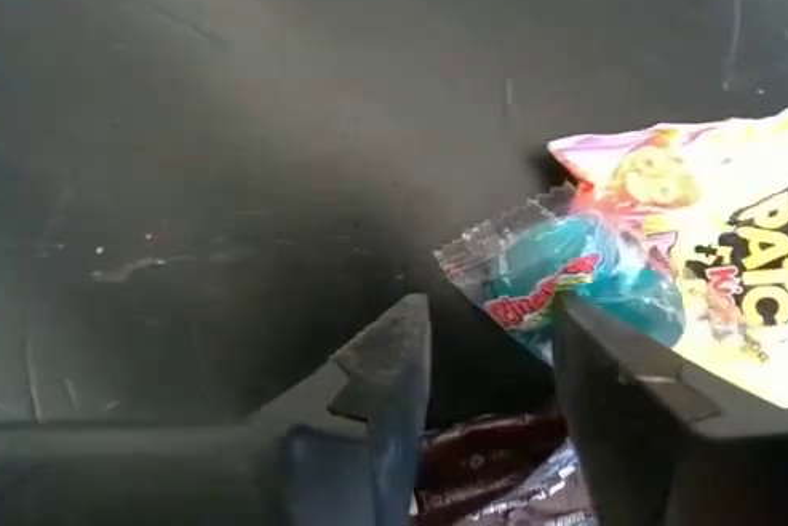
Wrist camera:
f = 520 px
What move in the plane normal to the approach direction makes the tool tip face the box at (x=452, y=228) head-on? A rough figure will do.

box not visible

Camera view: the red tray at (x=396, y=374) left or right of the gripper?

not visible

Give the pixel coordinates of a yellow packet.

(x=774, y=255)

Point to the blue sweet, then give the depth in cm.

(x=577, y=277), 10 cm

